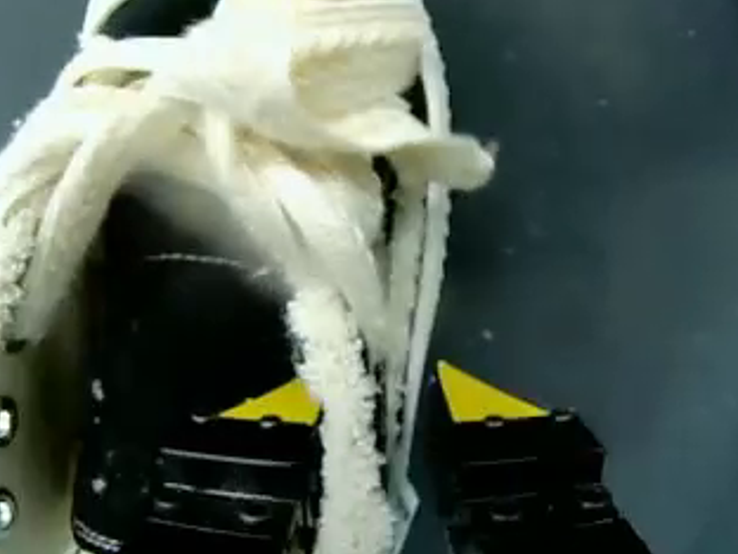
the point at (128,67)-the point at (538,273) closer to camera:
point at (128,67)
the point at (523,140) depth (cm):
15
more distant of the point at (197,140) / the point at (675,216):
point at (675,216)
distance camera to the point at (609,133) (cm):
15
sensor-to-point at (554,112) distance (cm):
15
